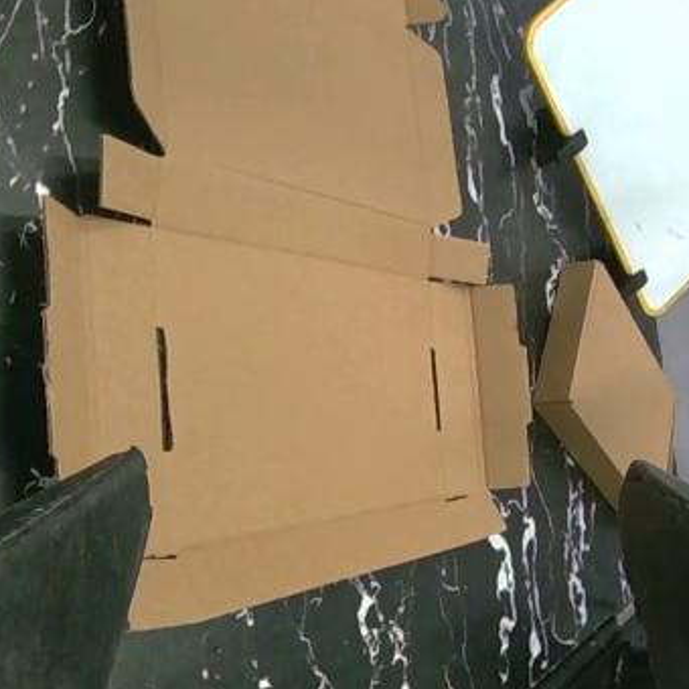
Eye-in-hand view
Does the cardboard located at (311, 365) lie on the left-hand or right-hand side of the gripper? Return JSON.
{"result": "left"}
In gripper-forward terms, how far away is the cardboard located at (311, 365) from the tips? Give it in millimeters. Return JSON.
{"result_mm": 171}
